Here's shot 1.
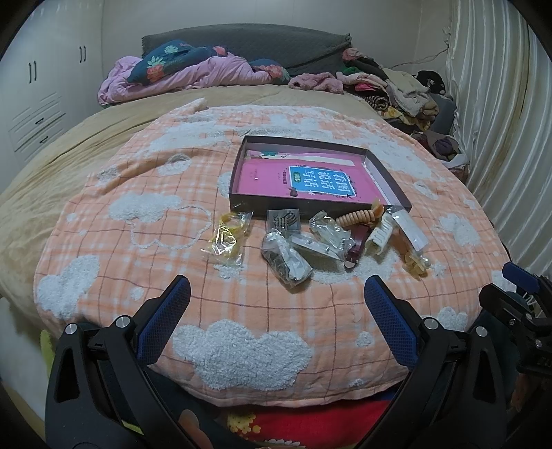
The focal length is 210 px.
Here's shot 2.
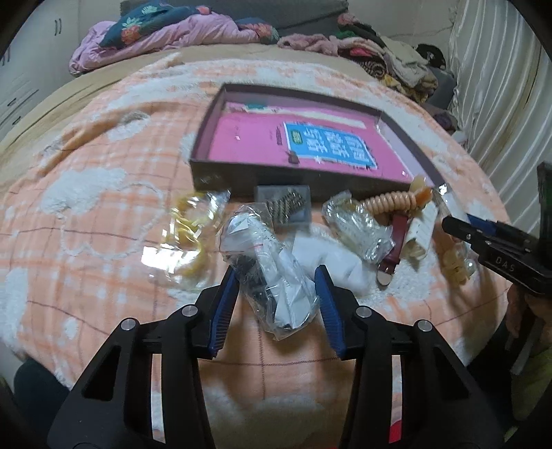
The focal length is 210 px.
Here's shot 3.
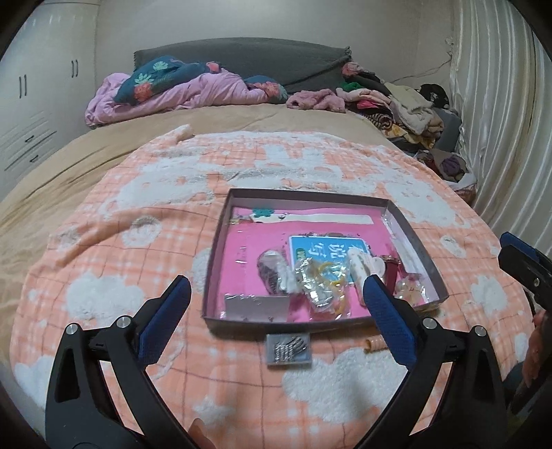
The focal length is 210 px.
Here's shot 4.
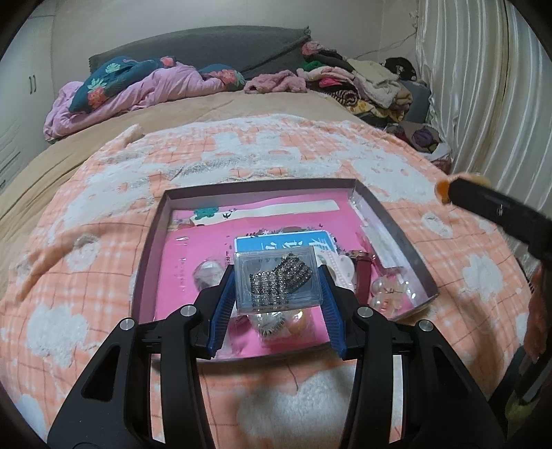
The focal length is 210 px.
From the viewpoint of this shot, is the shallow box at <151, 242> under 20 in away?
Yes
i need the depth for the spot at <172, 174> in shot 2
7.7 in
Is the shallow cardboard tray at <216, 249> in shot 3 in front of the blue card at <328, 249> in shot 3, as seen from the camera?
Yes
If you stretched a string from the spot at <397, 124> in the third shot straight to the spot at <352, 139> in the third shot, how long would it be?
39.3 in
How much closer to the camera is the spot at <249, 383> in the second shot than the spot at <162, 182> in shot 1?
10.1 in
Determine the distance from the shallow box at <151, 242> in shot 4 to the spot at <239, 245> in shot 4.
4.1 in
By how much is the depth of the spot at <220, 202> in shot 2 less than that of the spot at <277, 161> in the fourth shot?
10.3 in
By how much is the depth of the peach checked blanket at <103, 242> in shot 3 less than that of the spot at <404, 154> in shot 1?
12.6 in
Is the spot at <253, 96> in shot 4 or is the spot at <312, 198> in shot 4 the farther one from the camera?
The spot at <253, 96> in shot 4
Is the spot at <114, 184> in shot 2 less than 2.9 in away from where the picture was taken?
No
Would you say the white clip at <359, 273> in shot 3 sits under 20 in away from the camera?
Yes
